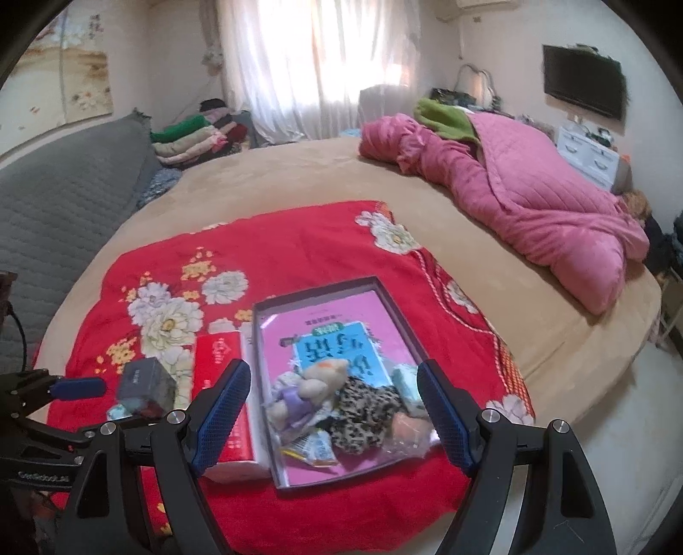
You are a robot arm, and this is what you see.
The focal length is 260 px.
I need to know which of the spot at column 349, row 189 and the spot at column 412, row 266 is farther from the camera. The spot at column 349, row 189
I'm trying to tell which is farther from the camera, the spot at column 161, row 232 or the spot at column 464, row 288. The spot at column 161, row 232
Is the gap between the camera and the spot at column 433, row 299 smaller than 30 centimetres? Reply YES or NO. NO
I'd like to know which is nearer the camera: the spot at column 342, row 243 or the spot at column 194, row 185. The spot at column 342, row 243
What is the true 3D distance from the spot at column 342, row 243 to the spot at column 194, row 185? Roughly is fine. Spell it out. One hundred seven centimetres
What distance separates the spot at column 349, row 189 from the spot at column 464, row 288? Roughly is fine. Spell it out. Fifty-seven centimetres
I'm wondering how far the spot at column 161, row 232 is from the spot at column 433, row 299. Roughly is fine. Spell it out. Ninety centimetres
